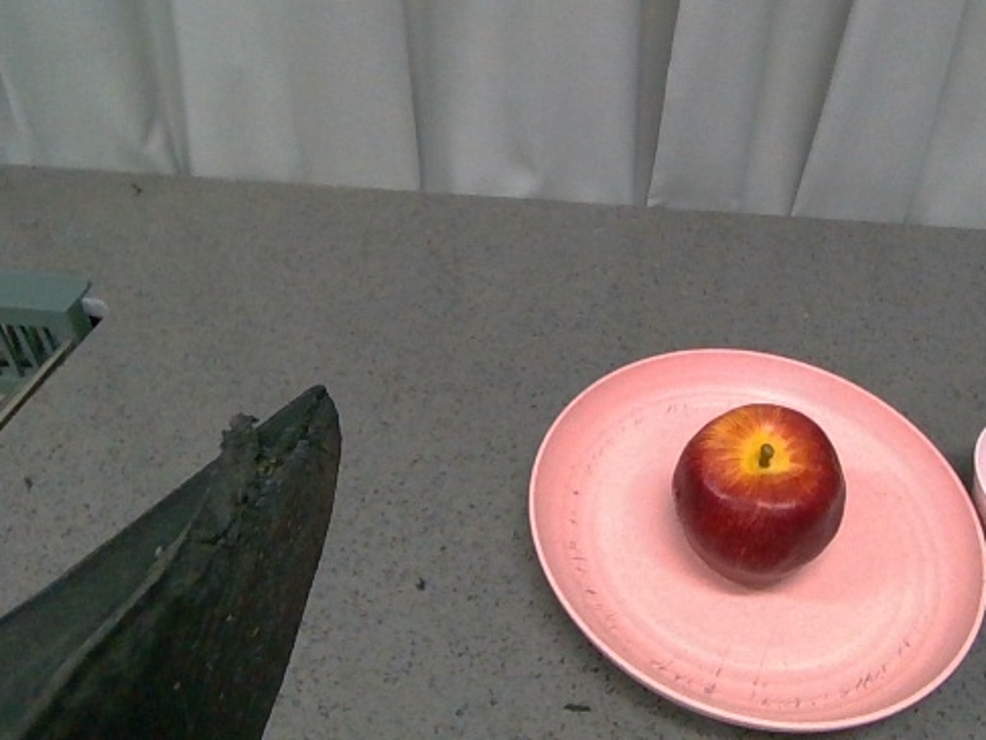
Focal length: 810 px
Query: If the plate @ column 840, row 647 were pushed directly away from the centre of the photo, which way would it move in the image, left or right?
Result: right
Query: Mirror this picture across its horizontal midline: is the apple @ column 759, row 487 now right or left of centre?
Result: right
